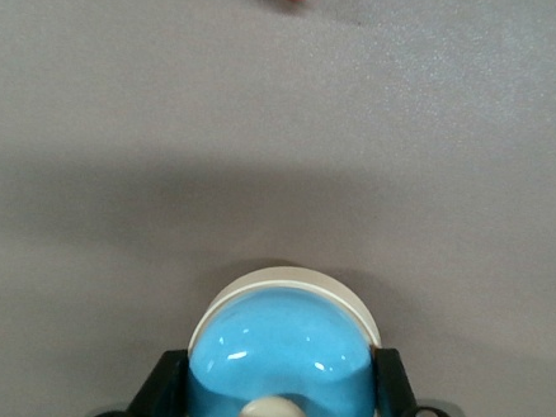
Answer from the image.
Q: Determine whether the spot at (226, 410) is located at a distance greater than 8 in from the camera. (yes/no)
A: no
Q: State how much farther from the camera the spot at (206, 89) is than the cream knob at (278, 401).
A: about 2.1 in
Q: At what distance from the camera does the spot at (126, 393) appear?
A: about 7.9 in
